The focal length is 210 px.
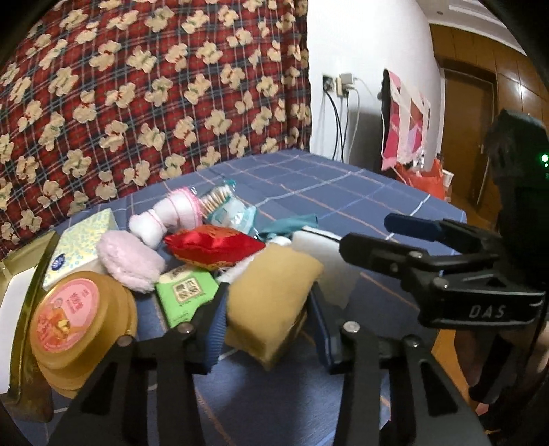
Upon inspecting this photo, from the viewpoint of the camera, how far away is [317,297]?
10.0 centimetres

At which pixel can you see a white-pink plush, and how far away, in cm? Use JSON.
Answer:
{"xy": [171, 216], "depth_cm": 23.4}

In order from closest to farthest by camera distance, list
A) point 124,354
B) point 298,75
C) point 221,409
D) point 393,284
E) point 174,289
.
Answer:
point 124,354 < point 221,409 < point 174,289 < point 393,284 < point 298,75

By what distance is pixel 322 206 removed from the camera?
0.321 m

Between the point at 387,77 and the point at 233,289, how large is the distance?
944 mm

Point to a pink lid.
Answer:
[75,316]

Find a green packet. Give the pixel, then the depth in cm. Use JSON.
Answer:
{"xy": [185, 292], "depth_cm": 15.1}

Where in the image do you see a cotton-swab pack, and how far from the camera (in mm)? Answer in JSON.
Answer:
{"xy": [223, 202], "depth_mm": 258}

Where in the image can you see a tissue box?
(79, 247)

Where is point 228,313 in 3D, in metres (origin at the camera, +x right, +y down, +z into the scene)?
(-0.021, 0.040, 0.102)

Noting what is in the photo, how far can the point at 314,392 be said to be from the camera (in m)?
0.106

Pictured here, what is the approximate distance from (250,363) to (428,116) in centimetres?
173.3

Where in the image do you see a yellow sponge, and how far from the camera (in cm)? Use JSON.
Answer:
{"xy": [271, 302], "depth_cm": 10.3}

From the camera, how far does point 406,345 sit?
0.197 ft

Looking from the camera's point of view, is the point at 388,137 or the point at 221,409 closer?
the point at 221,409

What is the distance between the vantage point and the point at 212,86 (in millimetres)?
438

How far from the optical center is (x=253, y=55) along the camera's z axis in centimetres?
43.1

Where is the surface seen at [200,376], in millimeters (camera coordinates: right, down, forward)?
(-47, 99, 115)

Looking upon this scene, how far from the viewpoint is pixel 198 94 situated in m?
0.430

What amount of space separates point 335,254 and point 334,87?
0.861 meters

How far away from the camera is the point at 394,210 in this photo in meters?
0.307

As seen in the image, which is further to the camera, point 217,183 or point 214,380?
point 217,183

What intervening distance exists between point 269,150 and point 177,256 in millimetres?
570
